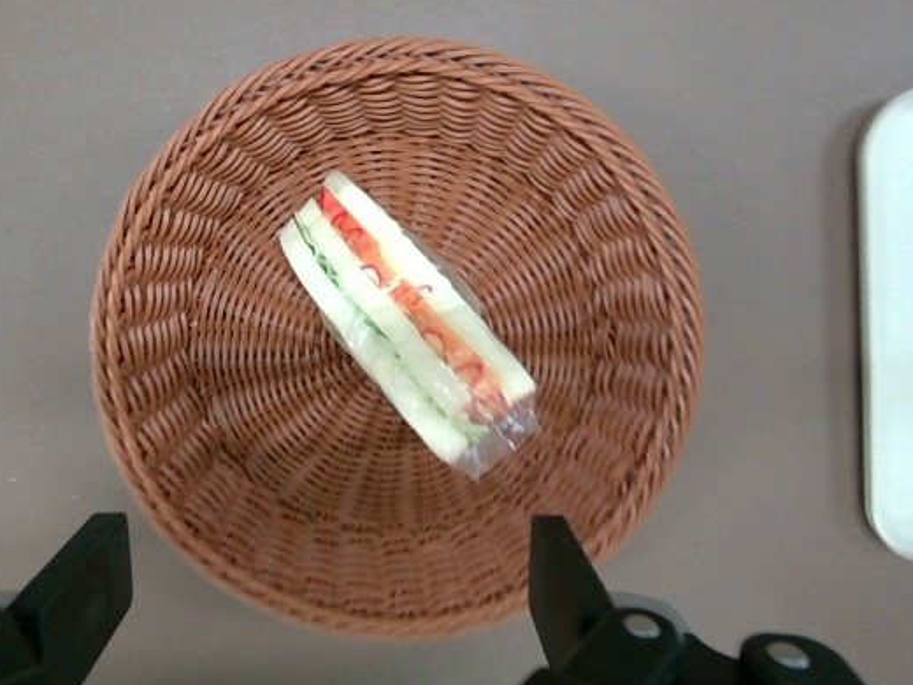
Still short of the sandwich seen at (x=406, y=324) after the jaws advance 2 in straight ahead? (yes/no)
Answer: Yes.
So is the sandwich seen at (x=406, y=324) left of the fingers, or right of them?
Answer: Right, judging by the image.
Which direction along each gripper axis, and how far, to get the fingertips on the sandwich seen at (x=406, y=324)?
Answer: Shift 0.8 in to the right, 1.1 in up and 4.6 in forward.
